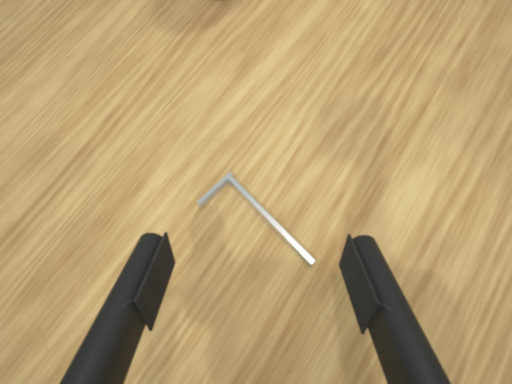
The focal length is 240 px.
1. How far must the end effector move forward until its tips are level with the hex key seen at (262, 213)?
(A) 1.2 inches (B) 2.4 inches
A
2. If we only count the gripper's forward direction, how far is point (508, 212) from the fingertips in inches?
0.7 inches
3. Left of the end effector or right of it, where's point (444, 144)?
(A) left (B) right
B
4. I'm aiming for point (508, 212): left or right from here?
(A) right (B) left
A
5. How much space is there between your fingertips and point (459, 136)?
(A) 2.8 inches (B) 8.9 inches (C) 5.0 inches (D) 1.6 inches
C
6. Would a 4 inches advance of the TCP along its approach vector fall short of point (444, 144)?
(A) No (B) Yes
A
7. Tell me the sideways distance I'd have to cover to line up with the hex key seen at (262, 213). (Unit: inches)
0.1 inches right
